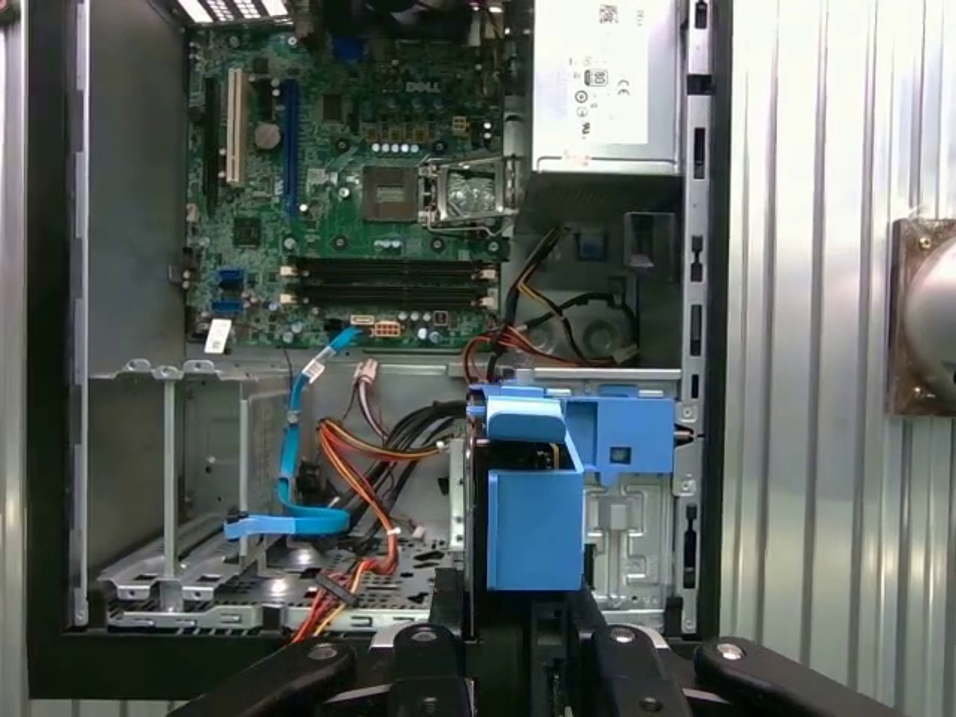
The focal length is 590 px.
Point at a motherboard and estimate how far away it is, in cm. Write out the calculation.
Location: (314, 239)
Edge pixels: (188, 185), (493, 195)
Apparent size = √((493 − 188)² + (195 − 185)²) = 305 px
Physical size ≈ 23.5 cm
Distance = focal length × physical size ÷ apparent size = 590 × 23.5 ÷ 305 = 45.5 cm
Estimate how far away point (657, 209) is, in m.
0.366
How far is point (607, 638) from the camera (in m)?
0.109
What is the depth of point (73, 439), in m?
0.304
